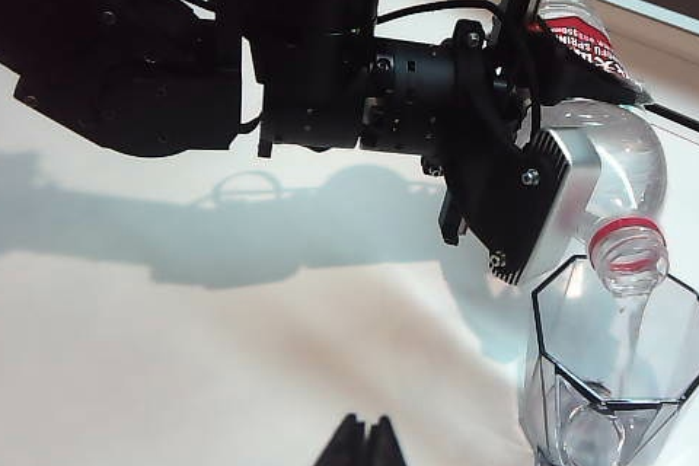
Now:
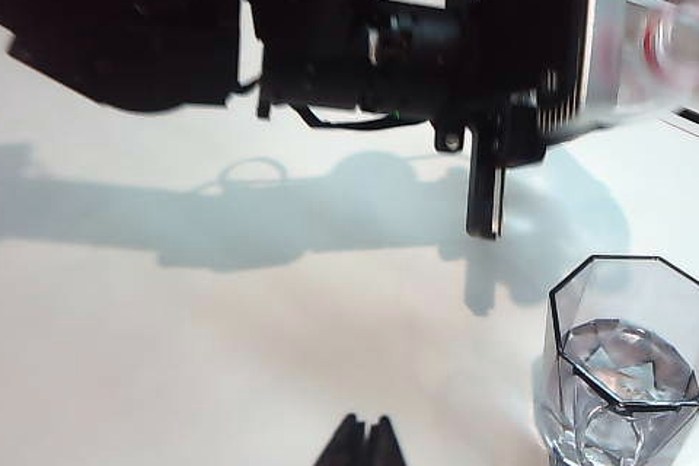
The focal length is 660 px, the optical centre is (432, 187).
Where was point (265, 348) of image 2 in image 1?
[260, 357]
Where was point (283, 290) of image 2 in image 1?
[277, 299]
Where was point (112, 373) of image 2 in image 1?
[111, 384]
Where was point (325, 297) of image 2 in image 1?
[318, 306]
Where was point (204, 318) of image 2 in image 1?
[200, 328]
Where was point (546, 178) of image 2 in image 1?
hidden
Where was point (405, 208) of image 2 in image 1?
[396, 217]
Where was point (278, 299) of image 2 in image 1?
[272, 308]
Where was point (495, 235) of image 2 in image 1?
moved
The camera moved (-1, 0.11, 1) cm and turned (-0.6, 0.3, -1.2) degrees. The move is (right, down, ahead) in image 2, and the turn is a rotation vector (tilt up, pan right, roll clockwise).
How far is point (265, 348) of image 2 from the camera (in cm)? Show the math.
Match in image 1: (260, 357)
Lens distortion: small
Corrected for the turn = (260, 357) rotated by (0.6, -0.3, 1.2) degrees = (253, 346)
Disparity in x = 253 - 265 = -12 px
Pixels from centre = 253 - 432 = -179 px
Depth = (focal length × move right - pixels from centre × move ahead) / disparity = (660 × (-1) - (-179) × 1) / (-12) = (-660 - (-179)) / (-12) = -481 / (-12) = 40.1 cm
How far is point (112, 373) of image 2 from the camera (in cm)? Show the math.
Match in image 1: (111, 384)
Lens distortion: small
Corrected for the turn = (111, 384) rotated by (0.6, -0.3, 1.2) degrees = (104, 370)
Disparity in x = 104 - 112 = -8 px, too small to triangulate
Depth ≈ 38.9 cm
